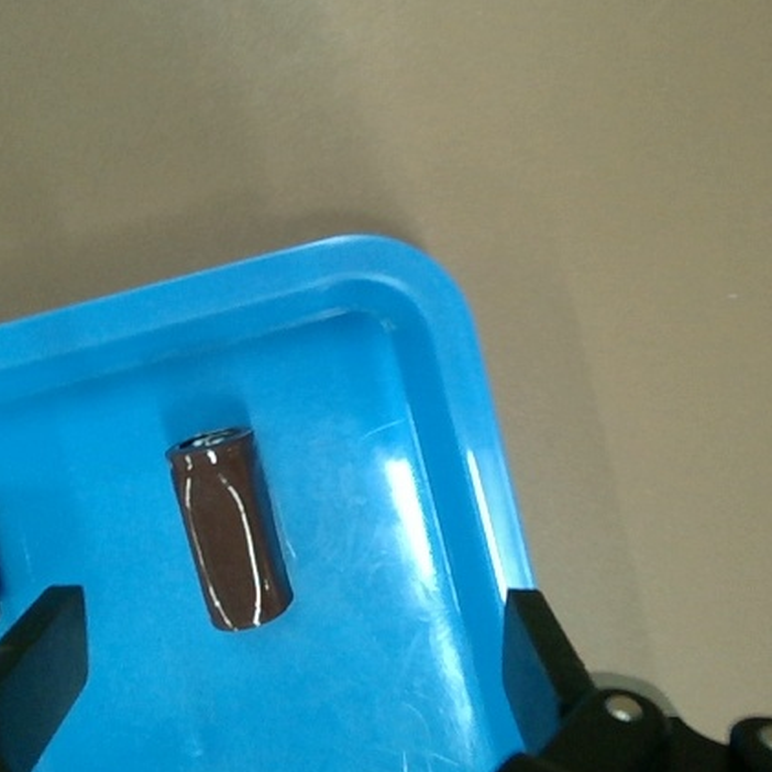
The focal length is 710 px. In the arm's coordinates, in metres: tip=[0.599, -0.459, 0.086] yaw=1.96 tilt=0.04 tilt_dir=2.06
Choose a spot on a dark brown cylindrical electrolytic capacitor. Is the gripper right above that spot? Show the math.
Dark brown cylindrical electrolytic capacitor: at (217, 475)
Where the gripper would land: (300, 512)
Gap right in the image ≈ -0.025 m
Gap up in the image ≈ 0.020 m
Image right, in the arm's axes = (cos(yaw), sin(yaw)) = (cos(1.96), sin(1.96)) = (-0.379, 0.925)
Image up, in the arm's axes = (-sin(yaw), cos(yaw)) = (-0.925, -0.379)
Move = gap right × image right + gap up × image up = -0.025 × (-0.379, 0.925) + 0.020 × (-0.925, -0.379) = (-0.009, -0.031) m
New position = tip + move = (0.599, -0.459) + (-0.009, -0.031) = (0.590, -0.490) m
Length of the move = √((-0.009)² + (-0.031)²) = 0.032 m
Lined up (within 0.02 m)? 0.032 ≥ 0.02, so no
